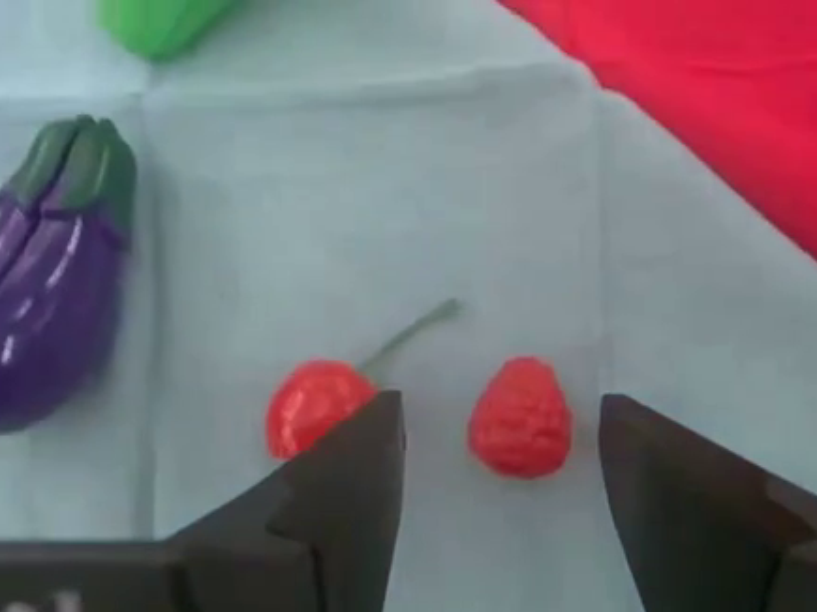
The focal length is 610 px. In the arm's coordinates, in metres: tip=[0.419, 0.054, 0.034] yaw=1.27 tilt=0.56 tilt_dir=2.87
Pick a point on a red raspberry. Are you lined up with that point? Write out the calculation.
Red raspberry: pixel (517, 434)
Going straight down, the gripper lands at: (495, 442)
Error right in the image ~ 0.005 m
Error up in the image ~ 0.001 m
Image right, in the arm's axes = (cos(yaw), sin(yaw)) = (cos(1.27), sin(1.27)) = (0.296, 0.955)
Image up, in the arm's axes = (-sin(yaw), cos(yaw)) = (-0.955, 0.296)
Move = error right * image right + error up * image up = 0.005 * (0.296, 0.955) + 0.001 * (-0.955, 0.296) = (0.001, 0.005) m
Target = tip + move = (0.419, 0.054) + (0.001, 0.005) = (0.420, 0.059) m
Distance to move = sqrt(0.001**2 + 0.005**2) = 0.005 m
Lined up (within 0.02 m)? 0.005 < 0.02, so yes
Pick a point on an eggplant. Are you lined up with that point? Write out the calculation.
Eggplant: pixel (4, 340)
Going straight down, the gripper lands at: (495, 442)
Error right in the image ~ -0.098 m
Error up in the image ~ 0.018 m
Image right, in the arm's axes = (cos(yaw), sin(yaw)) = (cos(1.27), sin(1.27)) = (0.296, 0.955)
Image up, in the arm's axes = (-sin(yaw), cos(yaw)) = (-0.955, 0.296)
Move = error right * image right + error up * image up = -0.098 * (0.296, 0.955) + 0.018 * (-0.955, 0.296) = (-0.046, -0.088) m
Target = tip + move = (0.419, 0.054) + (-0.046, -0.088) = (0.373, -0.034) m
Distance to move = sqrt((-0.046)**2 + (-0.088)**2) = 0.099 m
Lined up (within 0.02 m)? 0.099 >= 0.02, so no
